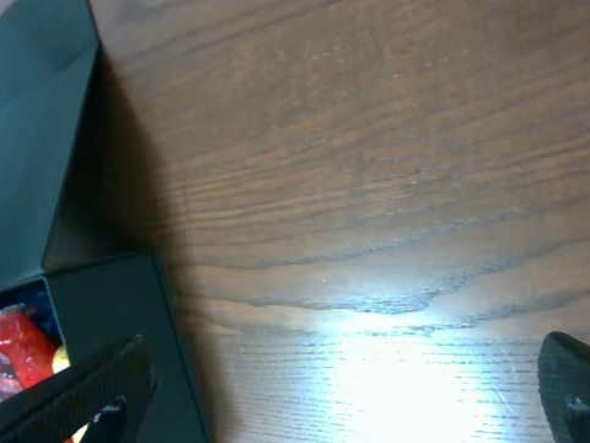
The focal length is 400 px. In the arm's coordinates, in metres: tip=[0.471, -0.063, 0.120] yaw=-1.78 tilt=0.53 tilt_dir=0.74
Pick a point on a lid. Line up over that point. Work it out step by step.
Lid: at (30, 59)
Where the gripper would land: (445, 257)
Gap right in the image ≈ -0.367 m
Gap up in the image ≈ 0.140 m
Image right, in the arm's axes = (cos(yaw), sin(yaw)) = (cos(-1.78), sin(-1.78)) = (-0.208, -0.978)
Image up, in the arm's axes = (-sin(yaw), cos(yaw)) = (0.978, -0.208)
Move = gap right · image right + gap up · image up = -0.367 · (-0.208, -0.978) + 0.140 · (0.978, -0.208) = (0.213, 0.330) m
New position = tip + move = (0.471, -0.063) + (0.213, 0.330) = (0.684, 0.267) m
Distance to move = √(0.213² + 0.330²) = 0.393 m
Lined up before moving (within 0.02 m)? 0.393 ≥ 0.02, so no
